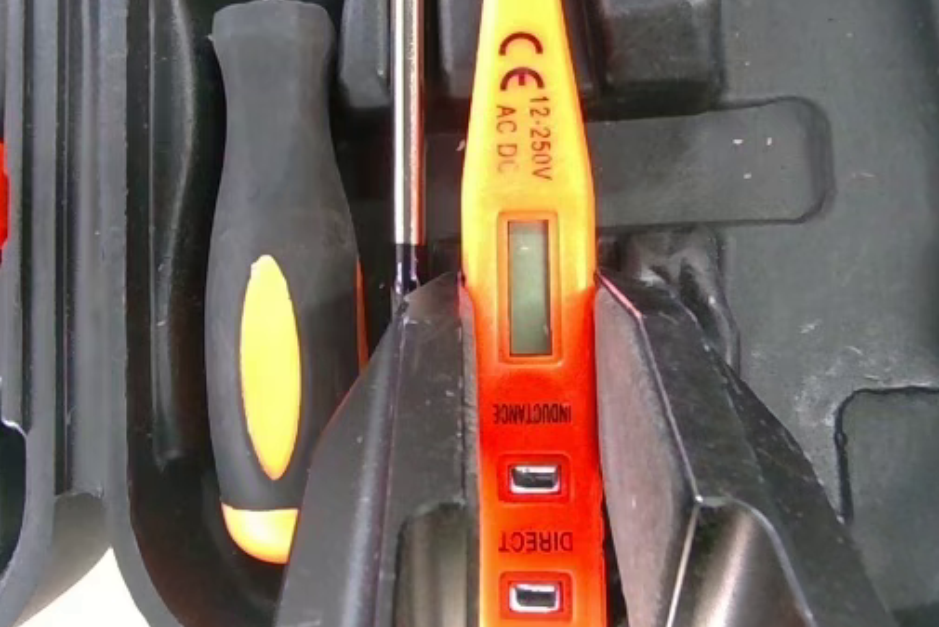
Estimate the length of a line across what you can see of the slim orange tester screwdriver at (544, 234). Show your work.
Physical span ≈ 1.7 cm
Edges: (462, 237), (594, 233)
Span in pixels = √((594 − 462)² + (237 − 233)²) = 132 px
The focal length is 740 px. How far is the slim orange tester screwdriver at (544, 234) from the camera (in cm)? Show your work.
Depth = focal length × physical span ÷ span in pixels = 740 × 1.7 ÷ 132 = 9.5 cm
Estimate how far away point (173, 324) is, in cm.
10.9
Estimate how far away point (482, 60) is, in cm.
9.4
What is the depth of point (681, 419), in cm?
6.6
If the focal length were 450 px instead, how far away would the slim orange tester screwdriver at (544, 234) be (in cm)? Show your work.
Depth = focal length × physical span ÷ span in pixels = 450 × 1.7 ÷ 132 = 5.8 cm
